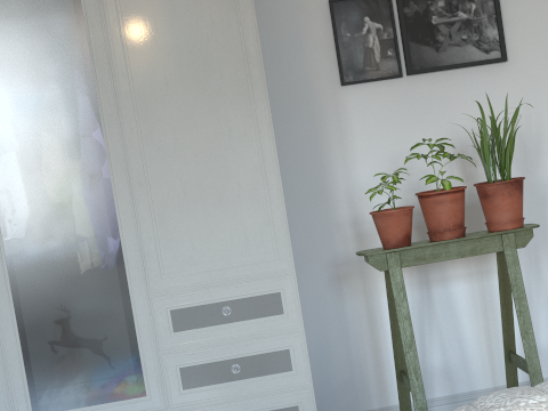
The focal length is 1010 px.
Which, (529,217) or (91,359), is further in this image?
(91,359)

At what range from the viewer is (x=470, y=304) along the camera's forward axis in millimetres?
4101

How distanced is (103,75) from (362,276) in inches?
55.1

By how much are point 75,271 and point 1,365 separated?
2.42 meters

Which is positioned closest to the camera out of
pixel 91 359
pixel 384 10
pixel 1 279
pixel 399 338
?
pixel 1 279

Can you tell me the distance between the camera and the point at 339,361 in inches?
160

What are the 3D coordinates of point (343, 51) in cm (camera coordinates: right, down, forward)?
(28, -61, 403)

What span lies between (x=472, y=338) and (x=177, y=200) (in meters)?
1.50

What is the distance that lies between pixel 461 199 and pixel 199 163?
954mm

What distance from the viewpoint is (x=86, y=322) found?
5.74 meters

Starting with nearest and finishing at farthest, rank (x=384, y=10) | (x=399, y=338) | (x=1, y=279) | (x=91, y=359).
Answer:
(x=1, y=279), (x=399, y=338), (x=384, y=10), (x=91, y=359)

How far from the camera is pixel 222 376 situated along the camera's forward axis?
330cm

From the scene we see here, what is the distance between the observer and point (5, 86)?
588cm

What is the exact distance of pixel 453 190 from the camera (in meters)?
3.52

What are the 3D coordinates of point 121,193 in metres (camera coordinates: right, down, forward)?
(-0.48, -0.04, 3.26)

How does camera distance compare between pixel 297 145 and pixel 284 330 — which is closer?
pixel 284 330

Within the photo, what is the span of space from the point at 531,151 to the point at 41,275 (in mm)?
3008

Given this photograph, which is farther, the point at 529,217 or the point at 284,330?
the point at 529,217

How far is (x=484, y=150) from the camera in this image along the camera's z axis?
3.57m

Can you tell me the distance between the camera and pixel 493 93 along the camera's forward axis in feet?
13.4

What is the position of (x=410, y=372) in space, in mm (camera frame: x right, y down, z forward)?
(475, 582, 3488)

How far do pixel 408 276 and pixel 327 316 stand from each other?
367mm

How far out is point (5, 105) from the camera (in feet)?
19.0
